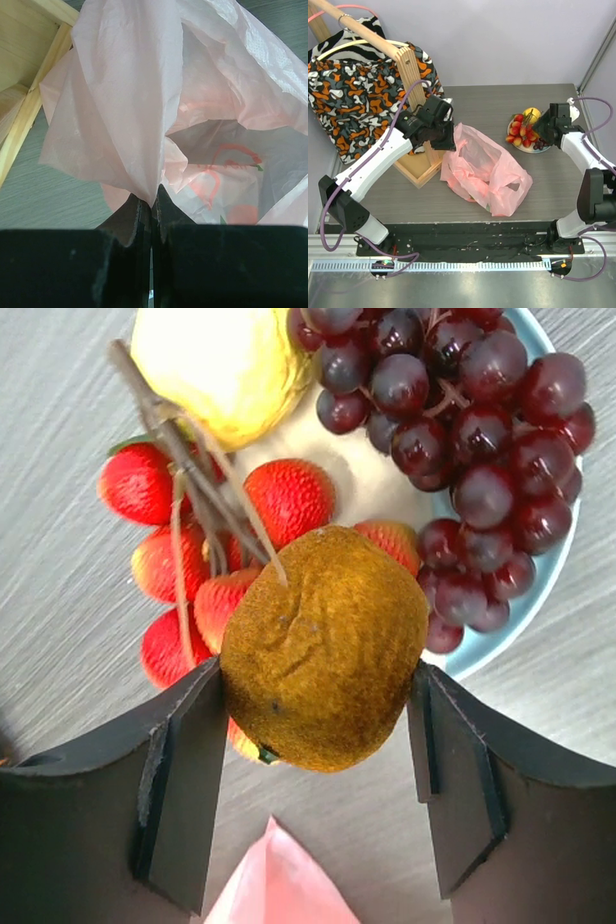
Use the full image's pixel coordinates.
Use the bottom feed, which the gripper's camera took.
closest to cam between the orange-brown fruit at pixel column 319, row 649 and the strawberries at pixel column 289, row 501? orange-brown fruit
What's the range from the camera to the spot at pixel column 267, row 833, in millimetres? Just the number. 305
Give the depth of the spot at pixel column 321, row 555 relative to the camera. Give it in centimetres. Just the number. 13.7
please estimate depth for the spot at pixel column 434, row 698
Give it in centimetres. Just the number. 12.2
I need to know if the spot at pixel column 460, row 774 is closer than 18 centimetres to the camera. yep
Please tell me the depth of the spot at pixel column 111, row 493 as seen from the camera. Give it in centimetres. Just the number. 21.5
